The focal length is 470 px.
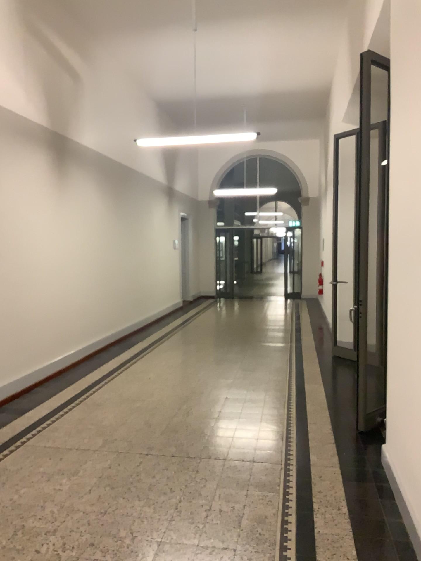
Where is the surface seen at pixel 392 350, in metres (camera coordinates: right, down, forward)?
(1.20, 0.50, 3.07)

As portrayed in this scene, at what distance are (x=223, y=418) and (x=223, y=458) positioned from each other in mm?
779

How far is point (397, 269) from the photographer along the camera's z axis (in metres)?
3.04

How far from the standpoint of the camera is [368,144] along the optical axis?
12.3ft

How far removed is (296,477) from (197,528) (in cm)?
83

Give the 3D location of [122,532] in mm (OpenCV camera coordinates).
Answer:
(-473, 1407, 2549)

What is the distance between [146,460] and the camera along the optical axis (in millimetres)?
3375

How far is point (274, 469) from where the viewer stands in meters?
3.24

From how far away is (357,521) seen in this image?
2.62 meters

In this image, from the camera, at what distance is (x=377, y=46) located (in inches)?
151

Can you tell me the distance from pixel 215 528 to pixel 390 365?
1.49 m

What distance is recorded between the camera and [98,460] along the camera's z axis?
3379 millimetres

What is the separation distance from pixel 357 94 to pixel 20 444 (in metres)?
3.91

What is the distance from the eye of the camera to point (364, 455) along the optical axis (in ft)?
11.2

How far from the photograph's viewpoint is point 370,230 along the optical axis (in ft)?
12.3

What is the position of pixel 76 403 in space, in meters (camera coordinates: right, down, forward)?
(-1.30, 1.26, 4.58)
